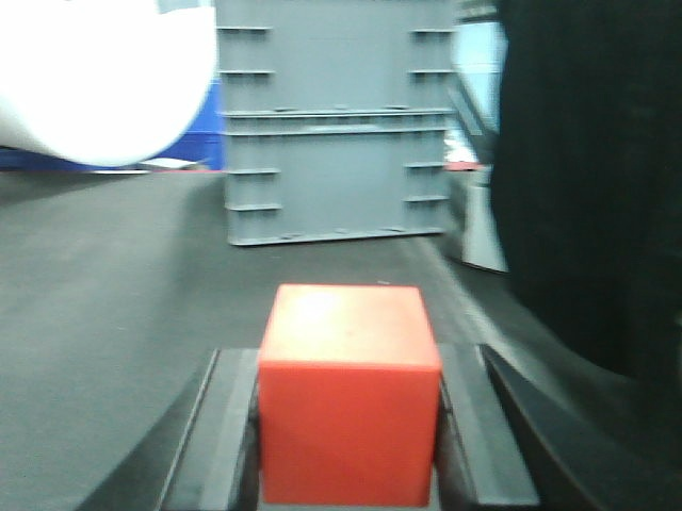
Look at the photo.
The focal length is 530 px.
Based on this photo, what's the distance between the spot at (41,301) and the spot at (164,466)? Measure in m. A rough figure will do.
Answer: Taking depth into account, the spot at (41,301) and the spot at (164,466) are 0.77 meters apart.
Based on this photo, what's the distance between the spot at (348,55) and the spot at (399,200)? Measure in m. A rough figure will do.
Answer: Taking depth into account, the spot at (348,55) and the spot at (399,200) are 0.27 meters apart.
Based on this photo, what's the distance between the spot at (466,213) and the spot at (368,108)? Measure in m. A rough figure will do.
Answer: Taking depth into account, the spot at (466,213) and the spot at (368,108) are 0.34 meters apart.
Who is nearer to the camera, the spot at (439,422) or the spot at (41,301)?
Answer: Of the spot at (439,422) and the spot at (41,301), the one in front from the camera's view is the spot at (439,422).
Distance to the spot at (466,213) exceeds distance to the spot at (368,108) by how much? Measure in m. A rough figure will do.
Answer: The spot at (466,213) is farther from the camera than the spot at (368,108) by 0.20 meters.
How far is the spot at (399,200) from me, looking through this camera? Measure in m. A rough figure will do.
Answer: From the lens, the spot at (399,200) is about 0.96 meters away.
